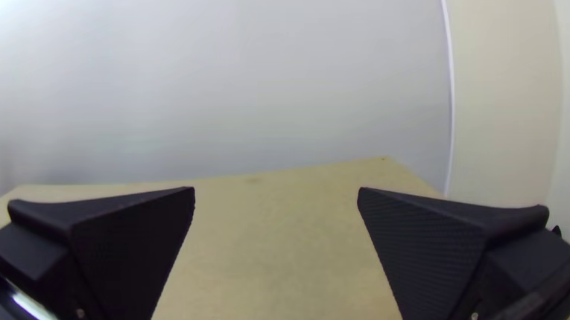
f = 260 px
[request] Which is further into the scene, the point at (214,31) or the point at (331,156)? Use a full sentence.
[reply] Between the point at (214,31) and the point at (331,156), the greater distance from the camera belongs to the point at (331,156).
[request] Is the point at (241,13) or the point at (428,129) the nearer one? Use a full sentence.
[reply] Looking at the point at (241,13) and the point at (428,129), what sits nearer the lens is the point at (241,13).
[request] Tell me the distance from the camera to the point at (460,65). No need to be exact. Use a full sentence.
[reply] Relative to the camera, the point at (460,65) sits at a depth of 571 mm.
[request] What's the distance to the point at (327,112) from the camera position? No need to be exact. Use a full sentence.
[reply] Looking through the camera, the point at (327,112) is about 627 mm away.
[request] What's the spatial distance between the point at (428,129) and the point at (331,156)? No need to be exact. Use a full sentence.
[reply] The distance separating the point at (428,129) and the point at (331,156) is roughly 306 mm.
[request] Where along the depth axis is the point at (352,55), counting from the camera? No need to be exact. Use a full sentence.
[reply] From the lens, the point at (352,55) is about 586 mm away.
